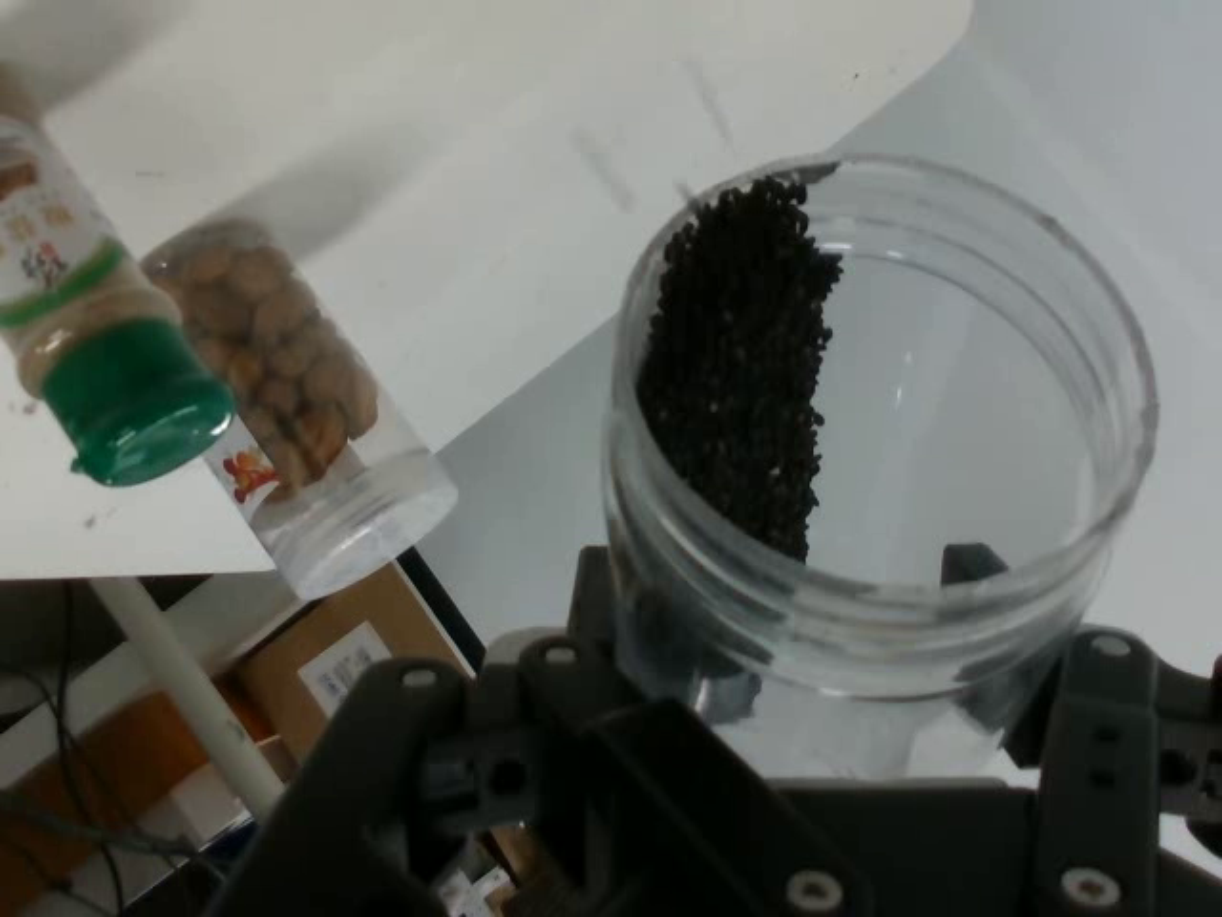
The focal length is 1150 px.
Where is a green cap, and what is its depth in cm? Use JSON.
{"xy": [138, 402], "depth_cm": 25.4}
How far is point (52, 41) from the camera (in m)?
0.29
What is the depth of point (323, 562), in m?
0.38
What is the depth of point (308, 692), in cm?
134.7
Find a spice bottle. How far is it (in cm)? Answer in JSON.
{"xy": [90, 333], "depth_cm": 25.8}
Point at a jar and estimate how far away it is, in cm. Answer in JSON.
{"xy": [337, 486], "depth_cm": 37.5}
